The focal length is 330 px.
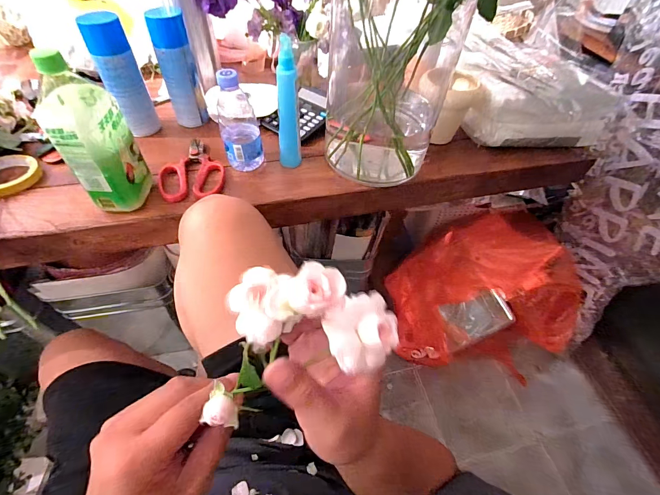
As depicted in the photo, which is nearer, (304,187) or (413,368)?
(304,187)

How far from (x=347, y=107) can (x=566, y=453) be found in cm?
121.6

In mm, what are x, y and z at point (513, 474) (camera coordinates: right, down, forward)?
(566, 700, 1005)

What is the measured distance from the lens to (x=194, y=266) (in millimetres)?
445

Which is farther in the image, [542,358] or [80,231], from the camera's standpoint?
[542,358]

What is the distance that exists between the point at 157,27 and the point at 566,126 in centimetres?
77.1

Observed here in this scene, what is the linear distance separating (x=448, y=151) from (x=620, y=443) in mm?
1130

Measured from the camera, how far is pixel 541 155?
707mm

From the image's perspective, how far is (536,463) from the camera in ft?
3.336

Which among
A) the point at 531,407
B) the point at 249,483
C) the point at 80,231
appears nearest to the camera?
the point at 249,483

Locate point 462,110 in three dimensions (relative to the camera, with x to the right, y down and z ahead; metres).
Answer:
(0.267, -0.276, 0.654)

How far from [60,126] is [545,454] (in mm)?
1425

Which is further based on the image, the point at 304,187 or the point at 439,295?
the point at 439,295

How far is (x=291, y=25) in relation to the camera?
2.285 ft

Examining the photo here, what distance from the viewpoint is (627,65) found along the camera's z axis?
0.881 metres

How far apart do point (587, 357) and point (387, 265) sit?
2.760 feet

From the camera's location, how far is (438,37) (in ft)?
1.438

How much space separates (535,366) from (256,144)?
1.191 metres

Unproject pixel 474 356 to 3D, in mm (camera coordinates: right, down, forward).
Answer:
(500, 377, 1126)

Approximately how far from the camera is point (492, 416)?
108.7cm

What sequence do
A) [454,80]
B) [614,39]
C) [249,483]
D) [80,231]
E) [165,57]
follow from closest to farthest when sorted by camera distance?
[249,483] < [80,231] < [165,57] < [454,80] < [614,39]

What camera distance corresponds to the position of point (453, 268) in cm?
107.6

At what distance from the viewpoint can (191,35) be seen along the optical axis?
686 millimetres
